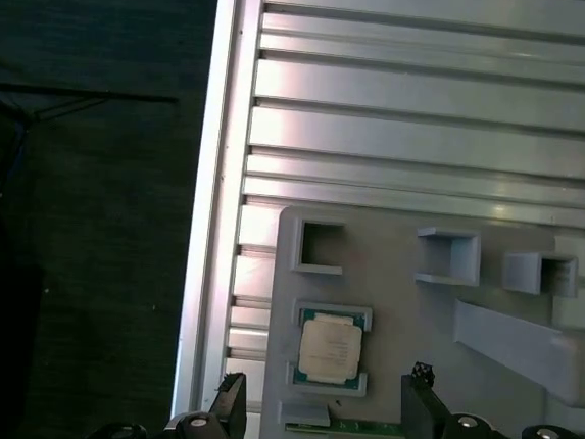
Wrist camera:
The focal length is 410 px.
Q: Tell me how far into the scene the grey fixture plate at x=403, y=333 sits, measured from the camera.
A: Approx. 307 mm.
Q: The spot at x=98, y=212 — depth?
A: Approx. 1170 mm.
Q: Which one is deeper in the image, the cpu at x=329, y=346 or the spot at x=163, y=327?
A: The spot at x=163, y=327.
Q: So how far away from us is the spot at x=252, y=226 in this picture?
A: Approx. 321 mm.
